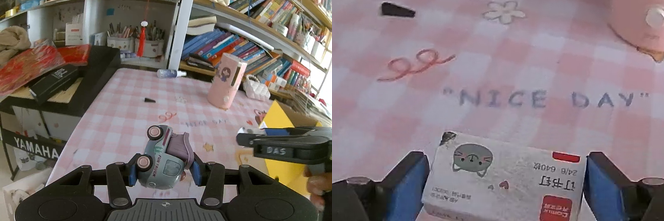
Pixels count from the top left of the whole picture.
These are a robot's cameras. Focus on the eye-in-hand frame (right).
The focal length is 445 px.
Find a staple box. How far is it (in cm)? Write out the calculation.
Location: (504, 194)
Edge pixels: (430, 172), (580, 202)
Span in the image = sqrt((580 - 430)^2 + (202 - 172)^2) = 153 px
Physical span ≈ 4.6 cm
Distance from the camera = focal length * physical span / span in the image = 445 * 4.6 / 153 = 13.4 cm
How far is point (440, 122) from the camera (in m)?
0.309
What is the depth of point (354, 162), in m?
0.280
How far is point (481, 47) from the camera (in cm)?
37.3
